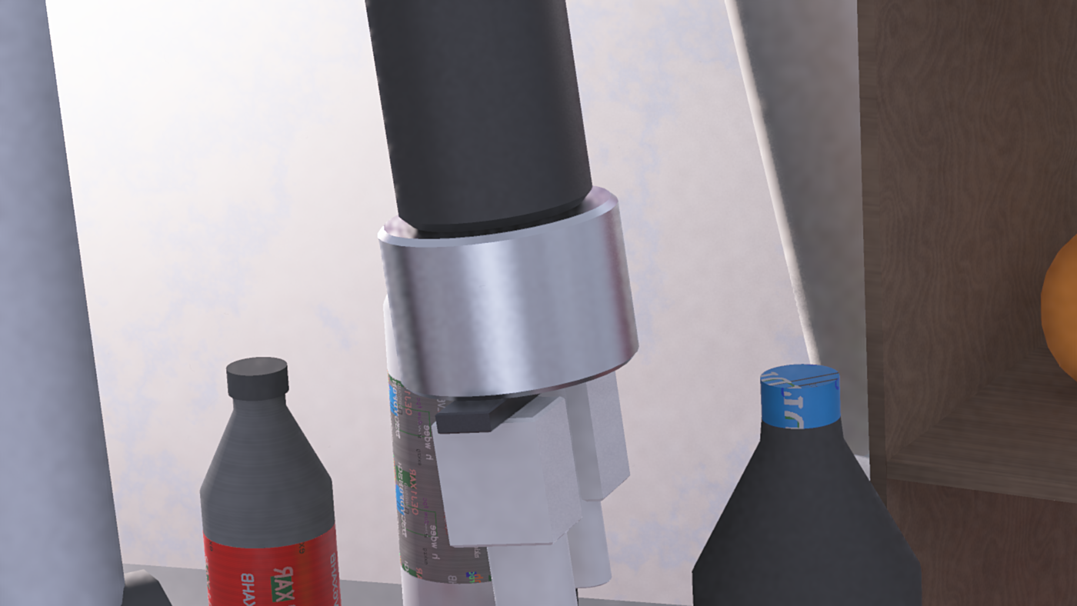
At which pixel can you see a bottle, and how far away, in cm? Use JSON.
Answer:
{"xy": [268, 501], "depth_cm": 176.9}

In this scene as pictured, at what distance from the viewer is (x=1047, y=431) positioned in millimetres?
1480

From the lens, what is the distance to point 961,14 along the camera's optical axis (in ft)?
4.846

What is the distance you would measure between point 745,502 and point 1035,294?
0.829ft

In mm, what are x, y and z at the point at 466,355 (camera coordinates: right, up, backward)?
(-20, -14, -998)

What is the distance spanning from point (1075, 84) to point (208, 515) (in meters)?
0.483

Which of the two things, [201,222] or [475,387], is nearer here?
[475,387]

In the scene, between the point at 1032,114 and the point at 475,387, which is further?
the point at 1032,114

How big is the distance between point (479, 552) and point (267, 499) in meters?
0.200

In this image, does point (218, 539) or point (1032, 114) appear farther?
point (218, 539)

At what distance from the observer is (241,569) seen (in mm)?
1780

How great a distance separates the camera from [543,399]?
101.8cm

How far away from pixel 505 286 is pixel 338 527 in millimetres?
1432

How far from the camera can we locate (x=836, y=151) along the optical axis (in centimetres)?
173.6

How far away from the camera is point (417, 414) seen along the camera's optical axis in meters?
1.923

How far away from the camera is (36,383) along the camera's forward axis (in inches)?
56.52

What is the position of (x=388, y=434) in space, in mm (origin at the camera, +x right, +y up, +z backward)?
(-97, -85, -2378)

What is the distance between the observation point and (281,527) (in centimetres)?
177.2
